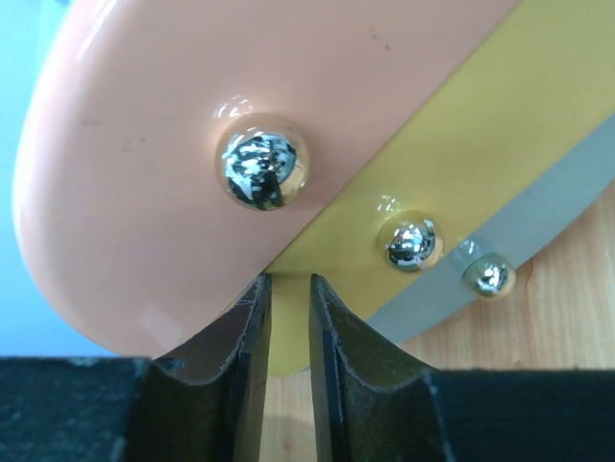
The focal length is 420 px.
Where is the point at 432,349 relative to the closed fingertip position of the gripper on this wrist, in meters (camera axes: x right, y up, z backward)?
(0.089, -0.060, -0.127)

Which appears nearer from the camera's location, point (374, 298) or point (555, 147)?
point (555, 147)

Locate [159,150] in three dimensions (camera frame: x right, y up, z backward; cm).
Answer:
(-3.5, 1.9, -9.6)

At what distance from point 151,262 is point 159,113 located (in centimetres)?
4.8

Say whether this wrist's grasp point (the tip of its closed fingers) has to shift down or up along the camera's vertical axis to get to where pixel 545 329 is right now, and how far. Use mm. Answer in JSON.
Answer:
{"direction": "down", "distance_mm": 36}

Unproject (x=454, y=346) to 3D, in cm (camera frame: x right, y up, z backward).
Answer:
(9.3, -7.4, -26.7)

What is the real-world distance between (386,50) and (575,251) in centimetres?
19.7

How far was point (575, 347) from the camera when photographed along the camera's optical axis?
22.4 cm

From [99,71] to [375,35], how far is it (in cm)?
5.9

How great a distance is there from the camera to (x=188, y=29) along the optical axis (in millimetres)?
80

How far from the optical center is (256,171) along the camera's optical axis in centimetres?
9.5

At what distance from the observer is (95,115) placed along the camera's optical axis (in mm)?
86

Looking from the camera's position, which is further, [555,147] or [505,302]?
[505,302]

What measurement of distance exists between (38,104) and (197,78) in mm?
33

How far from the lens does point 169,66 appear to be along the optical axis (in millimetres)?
84

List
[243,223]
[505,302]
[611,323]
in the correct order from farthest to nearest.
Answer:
[505,302] → [611,323] → [243,223]

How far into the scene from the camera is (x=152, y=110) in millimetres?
89

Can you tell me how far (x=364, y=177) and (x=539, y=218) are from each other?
10.9cm

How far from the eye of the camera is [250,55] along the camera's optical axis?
8.7 cm

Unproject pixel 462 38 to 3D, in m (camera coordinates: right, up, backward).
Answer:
(0.038, 0.047, -0.103)

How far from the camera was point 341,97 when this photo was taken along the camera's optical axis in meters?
0.10

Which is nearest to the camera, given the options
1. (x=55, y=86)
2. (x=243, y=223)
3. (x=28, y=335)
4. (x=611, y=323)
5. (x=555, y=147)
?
(x=55, y=86)

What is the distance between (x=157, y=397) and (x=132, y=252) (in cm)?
9.0

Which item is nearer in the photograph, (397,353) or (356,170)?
(397,353)

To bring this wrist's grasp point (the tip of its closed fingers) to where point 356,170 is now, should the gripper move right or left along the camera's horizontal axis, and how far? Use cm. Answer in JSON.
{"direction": "right", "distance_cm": 2.1}

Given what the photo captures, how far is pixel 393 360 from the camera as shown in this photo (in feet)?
0.26

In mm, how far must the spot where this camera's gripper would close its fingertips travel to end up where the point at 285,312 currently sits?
13
